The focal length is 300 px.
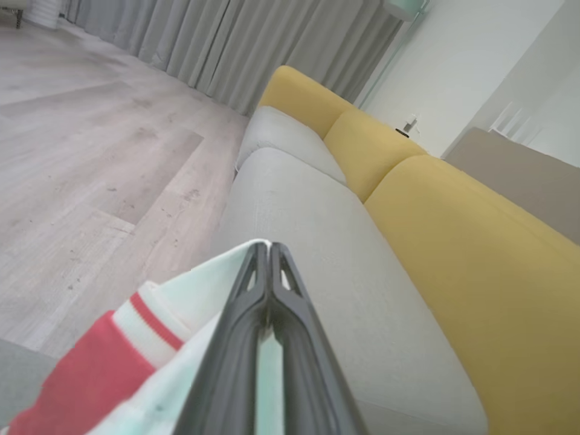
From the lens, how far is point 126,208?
997 mm

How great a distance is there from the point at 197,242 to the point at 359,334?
722 millimetres

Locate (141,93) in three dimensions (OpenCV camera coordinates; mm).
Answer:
(-1073, -902, 2076)

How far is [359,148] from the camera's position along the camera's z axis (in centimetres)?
179.1

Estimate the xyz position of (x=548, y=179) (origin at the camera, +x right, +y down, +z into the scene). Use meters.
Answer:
(0.906, -0.135, 1.075)

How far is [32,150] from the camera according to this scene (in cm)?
96.3

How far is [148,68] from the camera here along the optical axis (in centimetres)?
277.0

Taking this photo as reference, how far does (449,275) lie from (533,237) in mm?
218

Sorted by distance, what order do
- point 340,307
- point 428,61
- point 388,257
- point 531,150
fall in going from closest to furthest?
point 340,307 → point 388,257 → point 531,150 → point 428,61

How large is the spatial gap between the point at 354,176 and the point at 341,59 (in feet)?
6.641

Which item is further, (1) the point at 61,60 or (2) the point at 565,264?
(1) the point at 61,60

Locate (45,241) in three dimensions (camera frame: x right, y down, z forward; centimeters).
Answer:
(-64.4, 6.3, 71.3)

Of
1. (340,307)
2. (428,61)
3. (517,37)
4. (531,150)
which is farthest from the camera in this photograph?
(428,61)

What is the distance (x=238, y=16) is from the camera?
9.320ft

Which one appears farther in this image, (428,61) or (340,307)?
(428,61)

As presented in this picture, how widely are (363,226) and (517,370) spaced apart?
55.4 cm

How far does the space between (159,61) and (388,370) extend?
134.01 inches

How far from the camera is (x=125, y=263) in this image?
80.1 cm

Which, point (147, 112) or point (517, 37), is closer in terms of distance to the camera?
point (517, 37)

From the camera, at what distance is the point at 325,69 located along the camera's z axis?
123.93 inches

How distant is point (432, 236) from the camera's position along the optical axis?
39.31 inches

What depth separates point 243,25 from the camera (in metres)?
2.883

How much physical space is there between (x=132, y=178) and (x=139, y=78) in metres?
1.661
